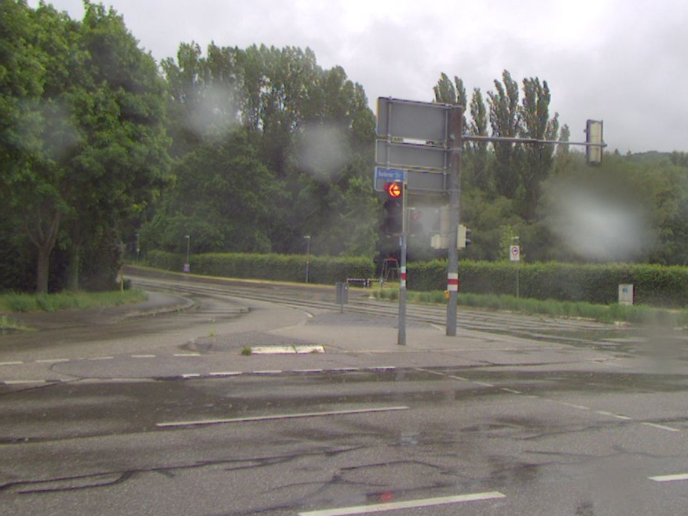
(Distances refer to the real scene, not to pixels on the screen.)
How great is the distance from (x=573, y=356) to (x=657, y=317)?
16486 millimetres

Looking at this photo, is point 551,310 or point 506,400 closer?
point 506,400

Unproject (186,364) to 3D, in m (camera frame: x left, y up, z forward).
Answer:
(2.48, -1.62, 12.16)

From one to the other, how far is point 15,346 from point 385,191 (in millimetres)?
8174

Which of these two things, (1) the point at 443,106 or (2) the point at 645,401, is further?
(1) the point at 443,106

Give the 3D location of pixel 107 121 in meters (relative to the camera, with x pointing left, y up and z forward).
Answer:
(8.64, 4.81, 28.39)

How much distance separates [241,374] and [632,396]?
5375 millimetres

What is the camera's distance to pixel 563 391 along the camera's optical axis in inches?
402

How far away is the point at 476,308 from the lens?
41.0 meters

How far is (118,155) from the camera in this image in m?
27.4

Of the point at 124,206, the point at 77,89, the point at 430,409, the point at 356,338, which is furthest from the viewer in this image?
the point at 124,206

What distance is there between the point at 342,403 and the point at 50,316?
49.2 feet

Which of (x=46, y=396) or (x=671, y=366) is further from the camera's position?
(x=46, y=396)

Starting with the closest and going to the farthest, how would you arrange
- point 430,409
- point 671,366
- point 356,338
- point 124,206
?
point 671,366 < point 356,338 < point 430,409 < point 124,206

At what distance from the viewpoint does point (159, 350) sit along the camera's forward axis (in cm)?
1323

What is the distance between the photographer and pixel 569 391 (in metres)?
10.1

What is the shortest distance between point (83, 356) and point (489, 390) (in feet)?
20.7

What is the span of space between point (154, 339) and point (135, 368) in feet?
12.0

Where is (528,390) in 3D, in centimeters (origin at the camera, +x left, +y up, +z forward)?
(-243, -168, 1012)

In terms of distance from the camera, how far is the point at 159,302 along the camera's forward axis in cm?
2819

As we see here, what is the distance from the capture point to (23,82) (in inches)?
930

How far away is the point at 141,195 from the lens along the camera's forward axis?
125 ft

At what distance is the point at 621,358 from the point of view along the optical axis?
1488 centimetres
